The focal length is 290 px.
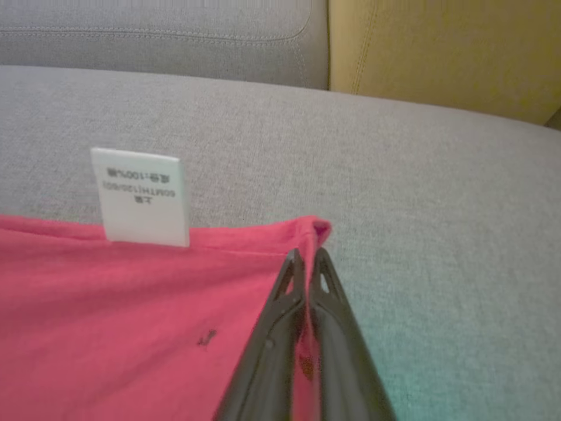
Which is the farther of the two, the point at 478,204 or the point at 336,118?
the point at 336,118

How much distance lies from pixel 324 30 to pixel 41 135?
15.64 inches

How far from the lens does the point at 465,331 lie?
126mm

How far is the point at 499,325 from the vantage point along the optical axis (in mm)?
128

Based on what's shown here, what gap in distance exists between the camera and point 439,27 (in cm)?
29.1

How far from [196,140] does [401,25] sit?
25.3cm

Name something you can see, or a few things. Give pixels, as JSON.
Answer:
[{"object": "care label", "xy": [142, 196]}]

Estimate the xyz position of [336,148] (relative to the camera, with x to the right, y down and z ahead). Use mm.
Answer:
(40, -43, 203)

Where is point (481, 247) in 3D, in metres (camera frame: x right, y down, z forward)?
(0.116, 0.021, 0.156)

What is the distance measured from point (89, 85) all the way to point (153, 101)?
65 mm

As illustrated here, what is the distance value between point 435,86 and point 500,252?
259mm

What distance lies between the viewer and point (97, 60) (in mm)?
397

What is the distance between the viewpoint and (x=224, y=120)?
21.8 centimetres

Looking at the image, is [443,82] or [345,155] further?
[443,82]

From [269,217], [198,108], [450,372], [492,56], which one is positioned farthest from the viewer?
[492,56]

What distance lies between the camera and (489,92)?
0.334 metres

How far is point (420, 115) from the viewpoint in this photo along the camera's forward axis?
24.9cm

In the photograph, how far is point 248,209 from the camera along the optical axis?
0.536 feet
